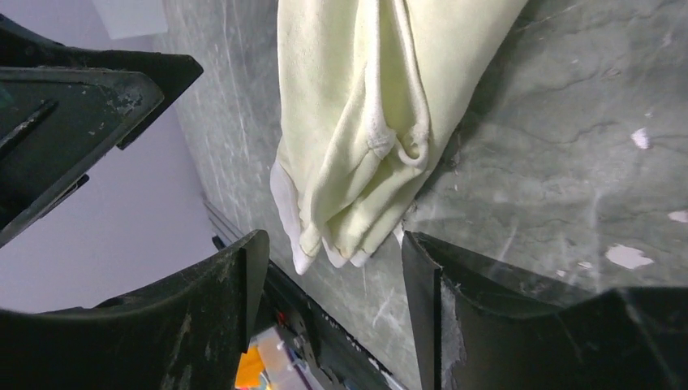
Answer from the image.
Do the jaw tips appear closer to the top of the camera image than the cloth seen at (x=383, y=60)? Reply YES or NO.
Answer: NO
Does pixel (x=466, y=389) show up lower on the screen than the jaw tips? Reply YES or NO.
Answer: YES
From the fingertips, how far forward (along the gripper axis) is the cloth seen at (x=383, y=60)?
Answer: 1.4 cm
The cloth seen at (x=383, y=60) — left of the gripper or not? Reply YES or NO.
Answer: NO
